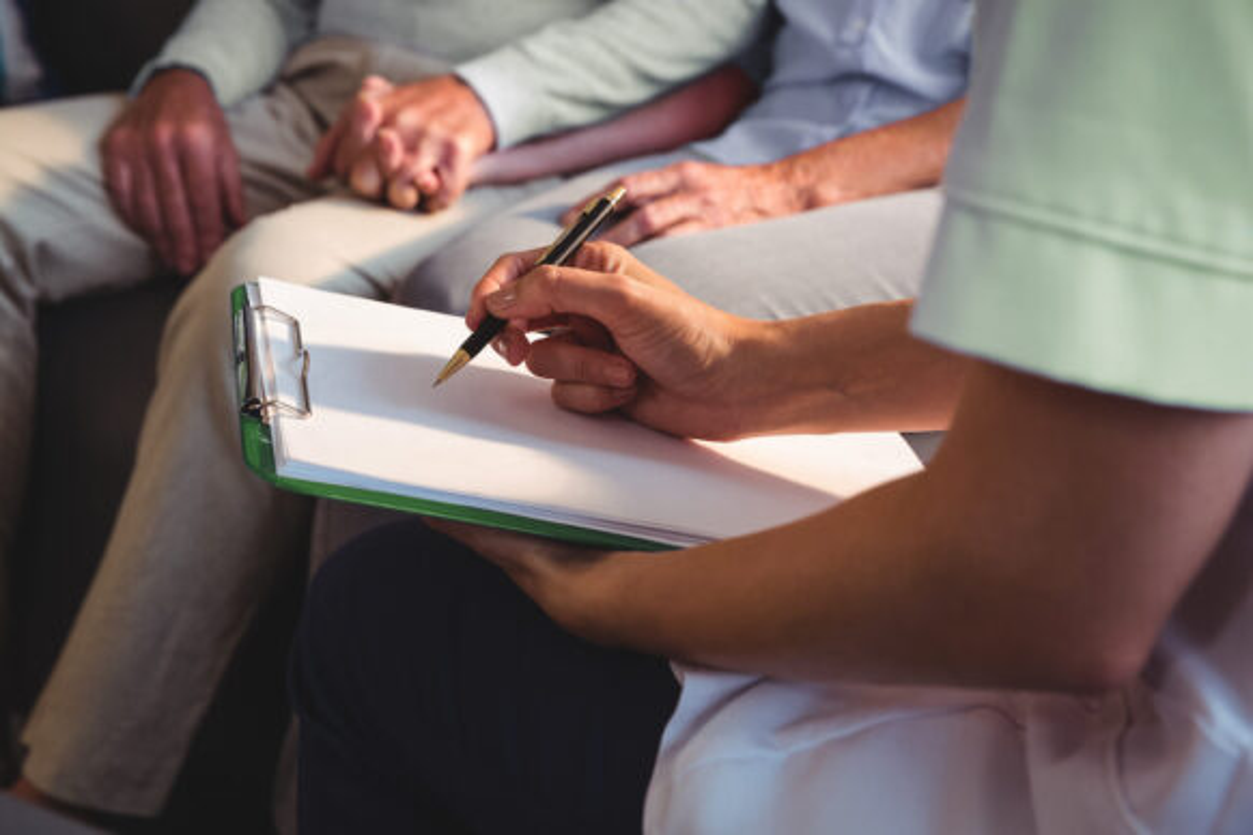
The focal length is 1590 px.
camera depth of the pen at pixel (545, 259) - 74.3 cm
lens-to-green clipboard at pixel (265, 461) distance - 62.8 cm
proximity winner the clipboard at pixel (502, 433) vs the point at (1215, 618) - The point at (1215, 618)
